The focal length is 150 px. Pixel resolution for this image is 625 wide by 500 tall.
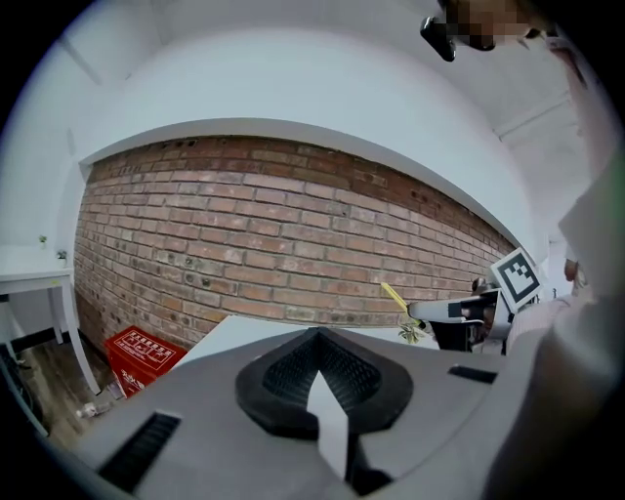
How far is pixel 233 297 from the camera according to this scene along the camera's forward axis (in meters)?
0.480

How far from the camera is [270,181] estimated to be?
513 mm

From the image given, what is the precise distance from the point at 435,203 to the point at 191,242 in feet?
3.680

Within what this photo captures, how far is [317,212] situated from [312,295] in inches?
12.03

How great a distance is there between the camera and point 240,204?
49.5 cm

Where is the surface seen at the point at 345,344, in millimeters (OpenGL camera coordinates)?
(19, -57, -80)

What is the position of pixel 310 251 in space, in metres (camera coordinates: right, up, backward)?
(-0.015, 0.000, -0.524)

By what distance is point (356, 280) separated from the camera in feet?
1.787

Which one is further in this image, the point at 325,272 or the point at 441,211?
the point at 441,211

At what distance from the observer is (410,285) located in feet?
1.900

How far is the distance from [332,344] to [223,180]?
0.640 m

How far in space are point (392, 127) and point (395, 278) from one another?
0.622 m

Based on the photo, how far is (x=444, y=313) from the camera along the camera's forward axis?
142mm

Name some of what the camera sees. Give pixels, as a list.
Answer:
- knife [395,294]

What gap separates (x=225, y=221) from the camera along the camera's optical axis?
0.485 meters

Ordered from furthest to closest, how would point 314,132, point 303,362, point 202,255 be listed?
1. point 202,255
2. point 314,132
3. point 303,362

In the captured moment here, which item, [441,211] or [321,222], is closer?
[321,222]

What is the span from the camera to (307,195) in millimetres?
532
